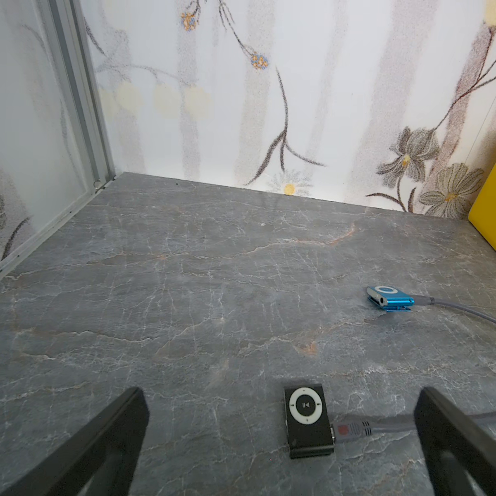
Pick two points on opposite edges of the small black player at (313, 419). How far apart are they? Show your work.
Actual span ≈ 2.8 cm
Edge pixels: (286, 423), (328, 418)
Span in the image = √((328 - 286)² + (423 - 418)²) = 42 px
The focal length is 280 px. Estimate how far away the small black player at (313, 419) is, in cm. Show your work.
Distance from the camera = focal length × actual span / span in the image = 280 × 2.8 / 42 = 18.7 cm
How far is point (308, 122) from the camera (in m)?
0.428
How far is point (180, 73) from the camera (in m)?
0.388
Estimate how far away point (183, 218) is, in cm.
36.3
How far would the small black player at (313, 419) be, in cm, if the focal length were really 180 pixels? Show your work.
Distance from the camera = focal length × actual span / span in the image = 180 × 2.8 / 42 = 12.0 cm
